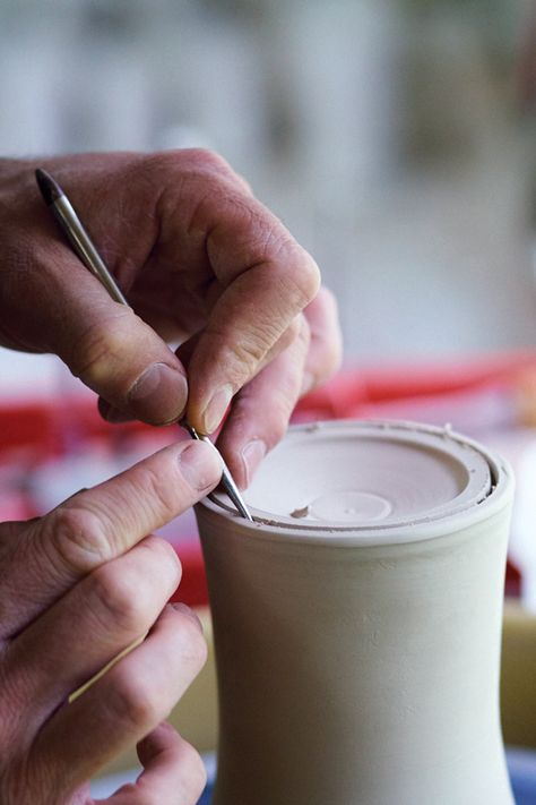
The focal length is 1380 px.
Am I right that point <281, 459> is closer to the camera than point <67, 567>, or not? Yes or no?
No.
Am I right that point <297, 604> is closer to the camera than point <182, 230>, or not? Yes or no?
Yes.
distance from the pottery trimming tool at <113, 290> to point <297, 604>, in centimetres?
11.1
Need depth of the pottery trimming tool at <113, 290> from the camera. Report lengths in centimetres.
42.0
